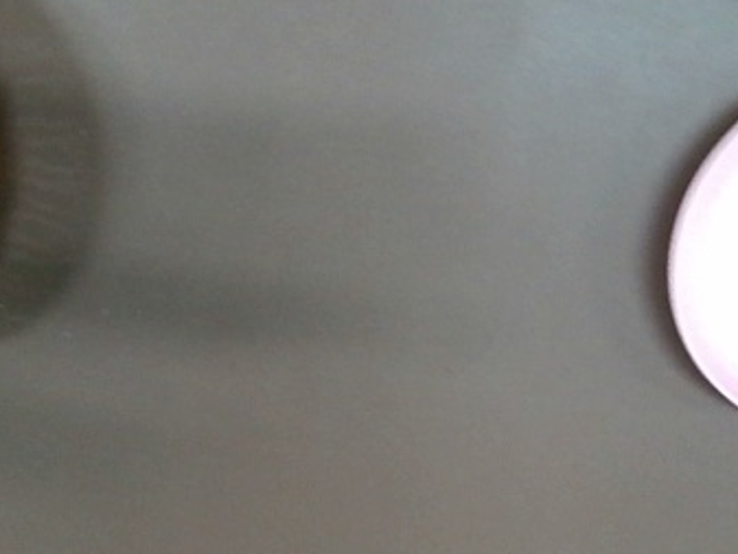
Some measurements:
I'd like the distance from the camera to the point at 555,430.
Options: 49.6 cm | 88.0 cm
49.6 cm
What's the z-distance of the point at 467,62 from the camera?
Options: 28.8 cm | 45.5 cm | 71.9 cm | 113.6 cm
45.5 cm
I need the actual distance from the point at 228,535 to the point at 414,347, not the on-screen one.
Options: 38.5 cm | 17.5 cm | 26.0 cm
17.5 cm
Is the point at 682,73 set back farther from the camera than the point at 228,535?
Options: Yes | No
No
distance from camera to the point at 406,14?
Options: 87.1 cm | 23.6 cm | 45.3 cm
45.3 cm
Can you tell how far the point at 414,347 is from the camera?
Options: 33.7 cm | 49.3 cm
49.3 cm
